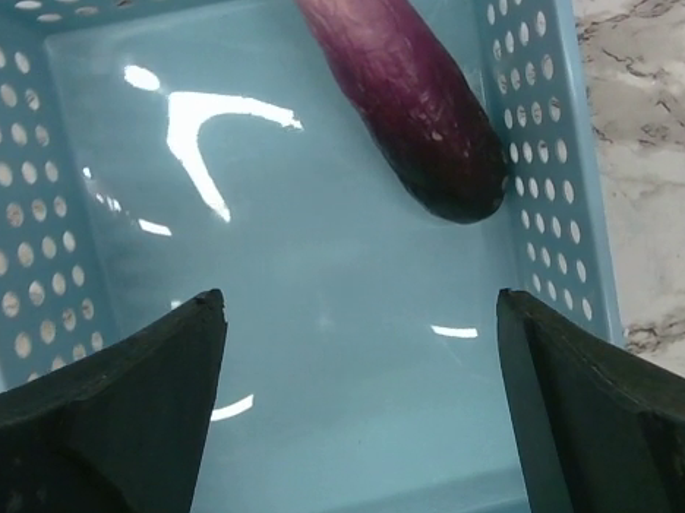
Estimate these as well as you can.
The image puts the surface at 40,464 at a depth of 0.074 meters.
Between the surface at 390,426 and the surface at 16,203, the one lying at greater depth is the surface at 390,426.
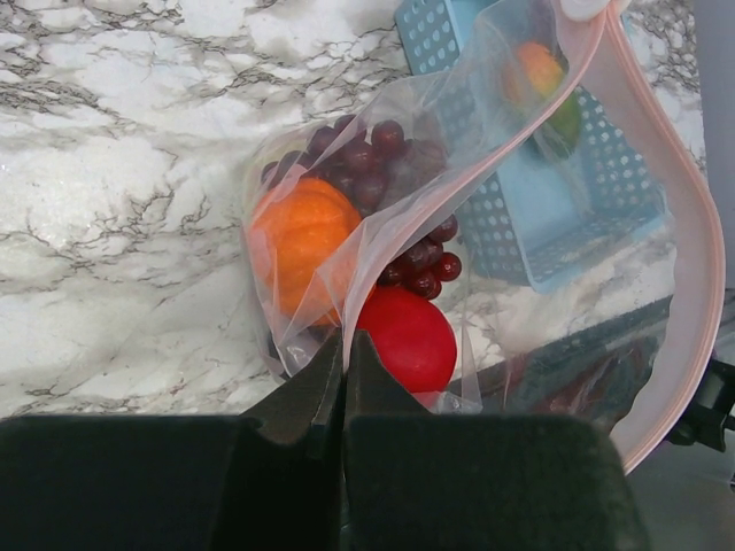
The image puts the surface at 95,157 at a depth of 0.318 meters.
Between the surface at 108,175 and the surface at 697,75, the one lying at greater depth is the surface at 697,75.
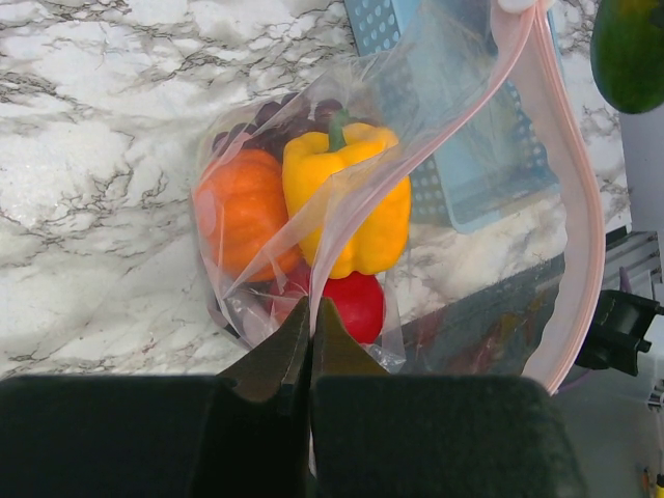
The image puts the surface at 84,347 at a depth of 0.327 meters.
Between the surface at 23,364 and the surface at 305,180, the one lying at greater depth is the surface at 23,364.
